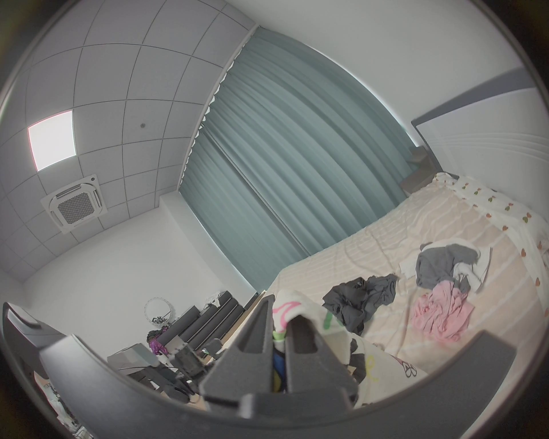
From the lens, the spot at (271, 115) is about 1456 mm away.
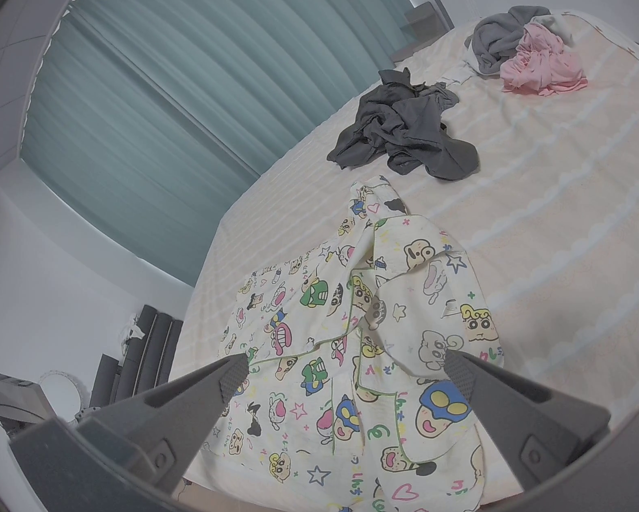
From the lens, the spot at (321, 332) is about 292 mm away.
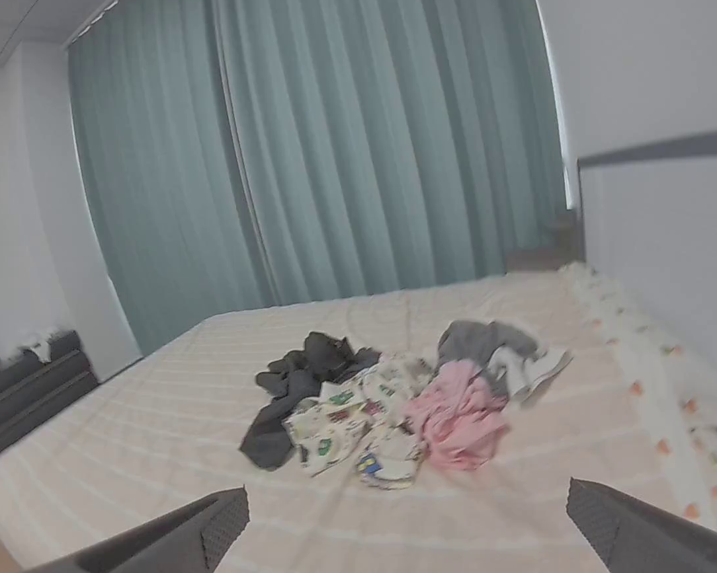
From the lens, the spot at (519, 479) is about 402 mm away.
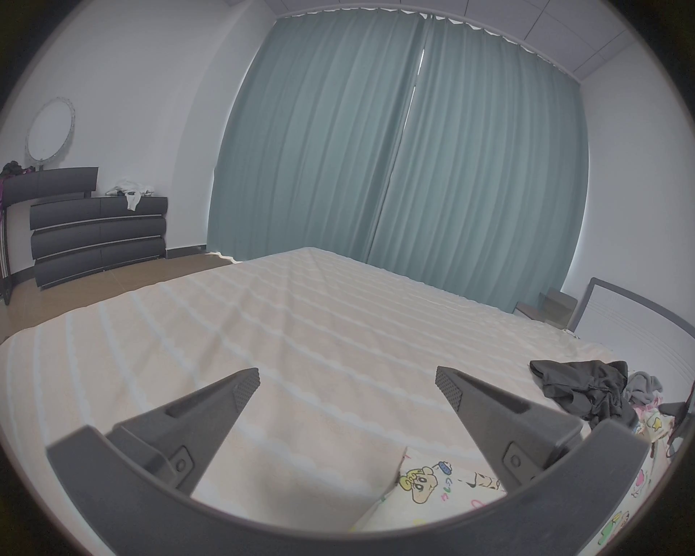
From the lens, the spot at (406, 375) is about 293 mm away.
